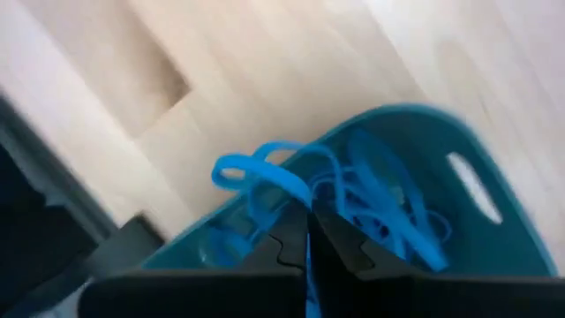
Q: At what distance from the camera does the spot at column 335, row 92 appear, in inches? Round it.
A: 6 in.
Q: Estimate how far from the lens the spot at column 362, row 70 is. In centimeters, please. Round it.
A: 14 cm.
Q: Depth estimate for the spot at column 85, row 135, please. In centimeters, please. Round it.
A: 16 cm.
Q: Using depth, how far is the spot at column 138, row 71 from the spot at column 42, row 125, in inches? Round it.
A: 3 in.
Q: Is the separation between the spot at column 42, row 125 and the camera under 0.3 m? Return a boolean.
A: True
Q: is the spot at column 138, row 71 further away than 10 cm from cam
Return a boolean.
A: True
